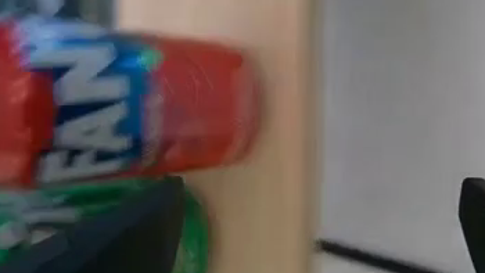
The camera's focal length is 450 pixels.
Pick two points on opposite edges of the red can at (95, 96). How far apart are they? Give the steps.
Real span ~ 6.3 cm
Edge pixels: (95, 27), (95, 179)
Apparent span = 179 - 27 = 152 px
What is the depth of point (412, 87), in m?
0.330
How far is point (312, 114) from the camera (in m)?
0.212
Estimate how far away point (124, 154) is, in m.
0.184
